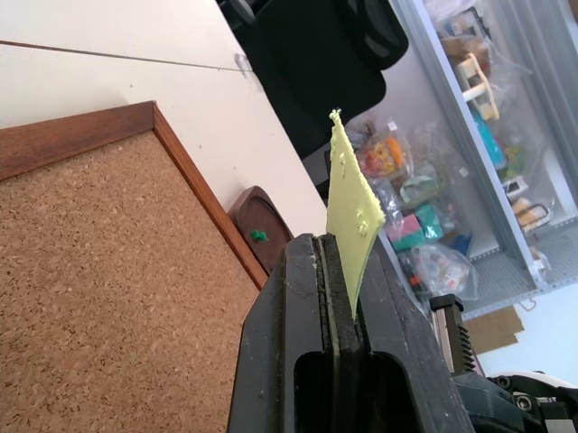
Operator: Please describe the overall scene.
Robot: A black gripper holds a small yellow piece of paper or similar thin material beside a wood-framed cork board on a white table. A small wooden dish containing a green pin sits next to the board. In the background are a black chair and grey shelves holding assorted items, many of them in plastic bags.
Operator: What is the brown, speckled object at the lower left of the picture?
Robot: A cork board with a wooden frame.
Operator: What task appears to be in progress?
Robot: Apparently pinning a note to a cork board.
Operator: The small green pin @ [259, 236]: more than 75cm from the lens or not?
Robot: Nope.
